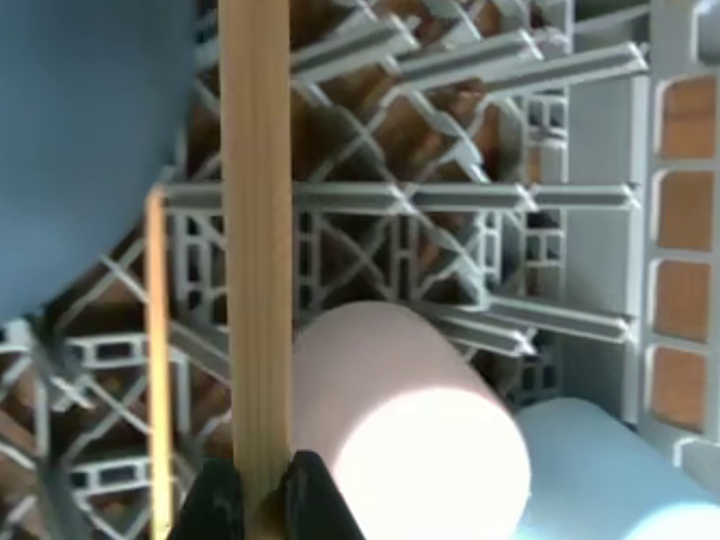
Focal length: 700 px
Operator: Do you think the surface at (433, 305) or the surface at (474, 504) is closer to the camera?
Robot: surface at (474, 504)
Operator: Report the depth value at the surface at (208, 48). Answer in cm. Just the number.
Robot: 25.3
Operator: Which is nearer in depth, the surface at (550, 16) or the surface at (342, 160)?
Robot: surface at (342, 160)
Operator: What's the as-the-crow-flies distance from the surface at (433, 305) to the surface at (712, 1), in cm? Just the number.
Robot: 17.3
